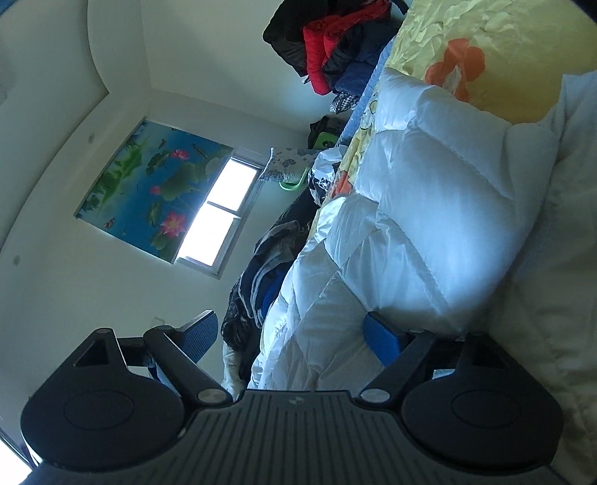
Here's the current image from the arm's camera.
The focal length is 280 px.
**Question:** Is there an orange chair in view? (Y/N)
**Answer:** N

**Question:** Give a pixel on any jacket, and its distance along the optical axis in cm.
**Answer:** x=428, y=223, 9.7 cm

